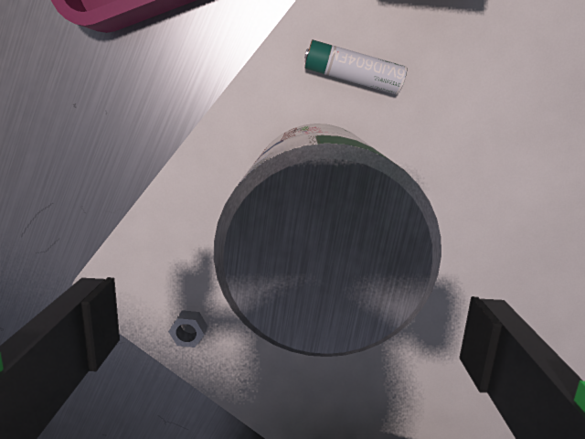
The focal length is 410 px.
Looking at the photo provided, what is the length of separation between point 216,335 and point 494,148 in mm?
200

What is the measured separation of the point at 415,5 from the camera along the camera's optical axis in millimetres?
208

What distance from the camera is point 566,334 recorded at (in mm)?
258

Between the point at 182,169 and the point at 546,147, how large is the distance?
202mm

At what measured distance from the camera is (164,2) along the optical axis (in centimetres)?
19.7

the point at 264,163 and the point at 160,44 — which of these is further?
the point at 160,44

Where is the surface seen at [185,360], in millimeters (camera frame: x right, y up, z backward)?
(-70, -93, -271)

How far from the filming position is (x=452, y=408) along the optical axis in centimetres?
27.6

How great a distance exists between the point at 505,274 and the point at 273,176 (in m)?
0.19

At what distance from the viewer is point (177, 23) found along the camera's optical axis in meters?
0.21

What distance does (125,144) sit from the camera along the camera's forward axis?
0.763ft

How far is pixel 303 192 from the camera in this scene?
4.90 inches

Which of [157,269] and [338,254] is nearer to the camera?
[338,254]

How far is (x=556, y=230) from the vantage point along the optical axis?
0.24 m

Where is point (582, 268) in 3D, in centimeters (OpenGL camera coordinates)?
(17.3, -2.9, -24.5)

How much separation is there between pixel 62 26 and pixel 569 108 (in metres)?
0.27

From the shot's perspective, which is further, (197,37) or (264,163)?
(197,37)
